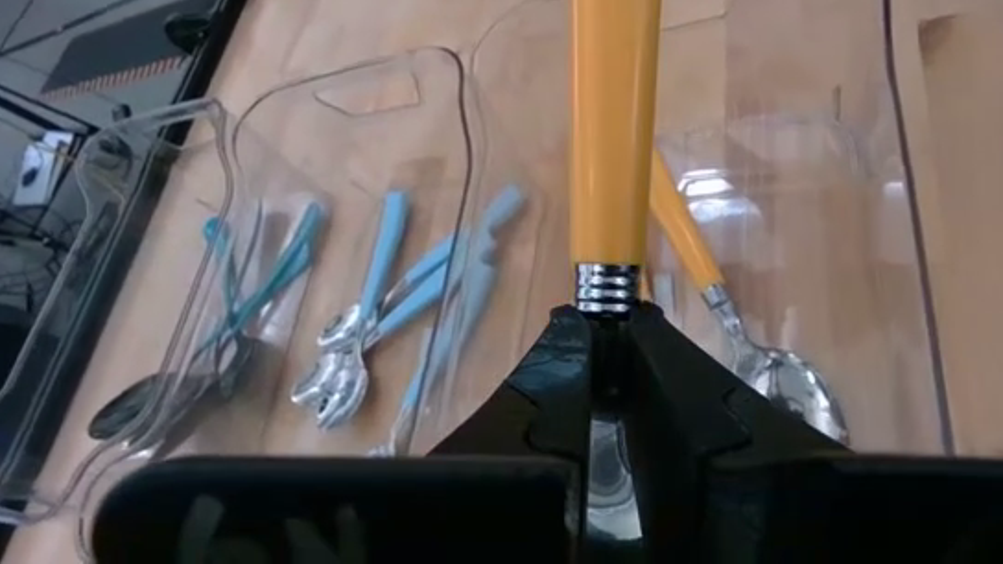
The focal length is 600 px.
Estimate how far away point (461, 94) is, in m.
0.439
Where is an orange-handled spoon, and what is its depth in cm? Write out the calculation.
Pixel: (613, 85)
Opposite edges: (572, 107), (655, 107)
Apparent size = 655 - 572 = 83 px
True size ≈ 1.5 cm
Depth = focal length × true size / apparent size = 600 × 1.5 / 83 = 10.8 cm
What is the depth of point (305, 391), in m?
0.365
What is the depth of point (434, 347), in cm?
35.3
